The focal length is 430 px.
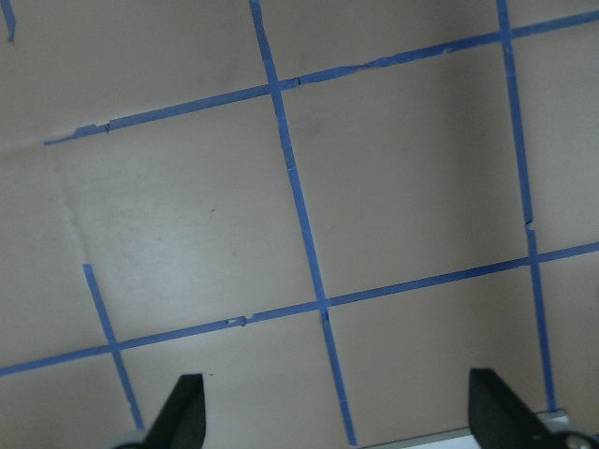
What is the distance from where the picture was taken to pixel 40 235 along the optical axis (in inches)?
18.58

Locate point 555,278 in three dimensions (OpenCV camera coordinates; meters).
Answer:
(0.285, 0.059, 0.485)

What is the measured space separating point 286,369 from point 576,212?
1.201 feet

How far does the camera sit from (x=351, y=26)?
430 mm

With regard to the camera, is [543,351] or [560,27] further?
[543,351]

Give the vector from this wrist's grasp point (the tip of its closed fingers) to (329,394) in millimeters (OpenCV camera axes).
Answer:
(22, 142, 355)

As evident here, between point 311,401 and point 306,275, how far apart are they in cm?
15.8

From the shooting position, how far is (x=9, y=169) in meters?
0.457

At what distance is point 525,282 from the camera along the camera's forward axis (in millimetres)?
486

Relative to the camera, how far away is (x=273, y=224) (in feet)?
1.549

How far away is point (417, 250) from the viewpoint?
479mm

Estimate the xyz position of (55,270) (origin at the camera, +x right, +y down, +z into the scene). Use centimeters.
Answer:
(-27.1, 5.0, 48.0)

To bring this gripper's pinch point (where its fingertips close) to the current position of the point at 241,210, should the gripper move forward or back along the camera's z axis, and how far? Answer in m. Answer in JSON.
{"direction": "forward", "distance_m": 0.308}

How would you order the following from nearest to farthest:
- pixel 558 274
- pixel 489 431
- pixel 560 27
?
pixel 489 431 < pixel 560 27 < pixel 558 274

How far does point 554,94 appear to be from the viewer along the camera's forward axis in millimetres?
444

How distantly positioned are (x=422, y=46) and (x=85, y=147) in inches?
14.19

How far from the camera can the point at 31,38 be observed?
431 millimetres

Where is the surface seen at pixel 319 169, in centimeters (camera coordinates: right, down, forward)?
(2.0, -5.9, 46.0)

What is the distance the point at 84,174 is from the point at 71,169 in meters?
0.014

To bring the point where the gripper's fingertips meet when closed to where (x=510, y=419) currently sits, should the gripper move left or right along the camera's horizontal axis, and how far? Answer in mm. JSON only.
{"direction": "right", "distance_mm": 44}

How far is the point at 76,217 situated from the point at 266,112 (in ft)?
0.767

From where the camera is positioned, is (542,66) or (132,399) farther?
(132,399)

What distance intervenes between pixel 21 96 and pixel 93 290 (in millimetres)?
216

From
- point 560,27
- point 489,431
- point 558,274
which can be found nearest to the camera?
point 489,431

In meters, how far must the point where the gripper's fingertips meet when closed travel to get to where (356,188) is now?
0.323

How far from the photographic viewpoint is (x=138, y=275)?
0.482m
